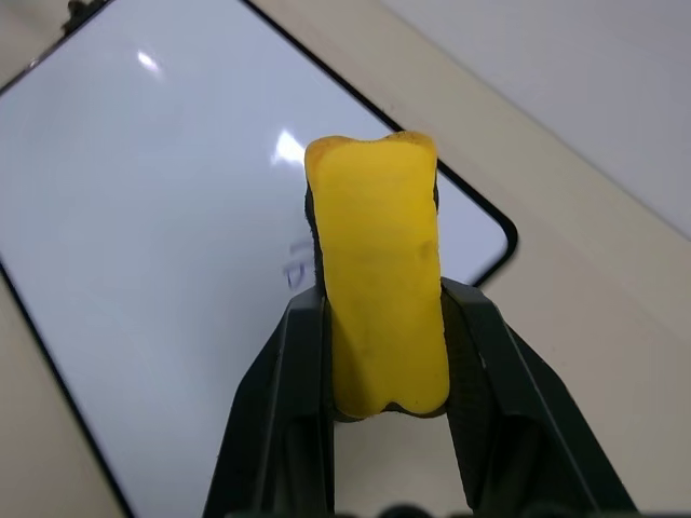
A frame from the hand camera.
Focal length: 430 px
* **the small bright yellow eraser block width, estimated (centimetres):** 2
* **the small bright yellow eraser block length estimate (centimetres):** 5
